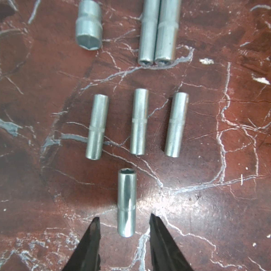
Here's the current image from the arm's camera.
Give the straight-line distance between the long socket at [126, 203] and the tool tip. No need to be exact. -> The fingertips are 2 cm from the long socket at [126, 203].
